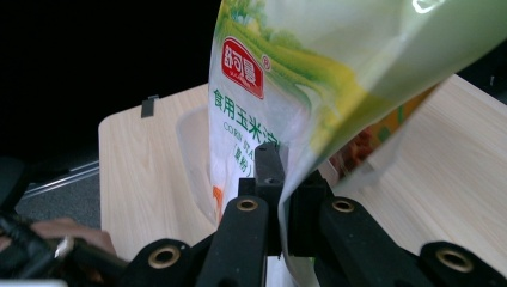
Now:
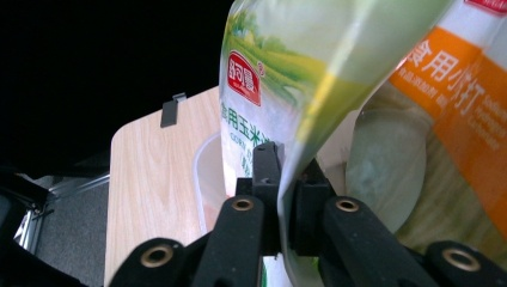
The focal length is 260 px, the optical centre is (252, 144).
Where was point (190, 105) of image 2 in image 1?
[164, 104]
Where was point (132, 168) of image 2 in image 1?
[118, 145]
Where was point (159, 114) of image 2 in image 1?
[139, 108]
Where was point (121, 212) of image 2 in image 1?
[111, 174]
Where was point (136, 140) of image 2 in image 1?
[120, 126]
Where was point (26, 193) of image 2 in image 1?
out of view
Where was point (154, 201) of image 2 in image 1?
[138, 166]
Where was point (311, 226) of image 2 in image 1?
on the gripper
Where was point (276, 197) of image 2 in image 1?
moved
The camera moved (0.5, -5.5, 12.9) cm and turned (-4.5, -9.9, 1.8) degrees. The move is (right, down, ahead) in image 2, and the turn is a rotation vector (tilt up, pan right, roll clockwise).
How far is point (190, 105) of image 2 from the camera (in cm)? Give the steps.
In image 1: (164, 104)
Lens distortion: small
With the camera's turn undone = (164, 104) rotated by (4.5, 9.9, -1.8) degrees = (209, 87)
Disparity in x = 209 - 190 = 19 px
Pixels from centre = 209 - 252 = -43 px
Depth = (focal length × move right - pixels from centre × move ahead) / disparity = (260 × 0.5 - (-43) × 12.9) / 19 = (130 - (-554.7)) / 19 = 684.7 / 19 = 36.0 cm
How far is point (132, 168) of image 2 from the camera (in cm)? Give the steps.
In image 1: (118, 145)
Lens distortion: small
With the camera's turn undone = (118, 145) rotated by (4.5, 9.9, -1.8) degrees = (170, 128)
Disparity in y = 128 - 168 = -40 px
Pixels from centre = 128 - 144 = -16 px
Depth = (focal length × move down - pixels from centre × move ahead) / disparity = (260 × (-5.5) - (-16) × 12.9) / (-40) = (-1430 - (-206.4)) / (-40) = -1223.6 / (-40) = 30.6 cm
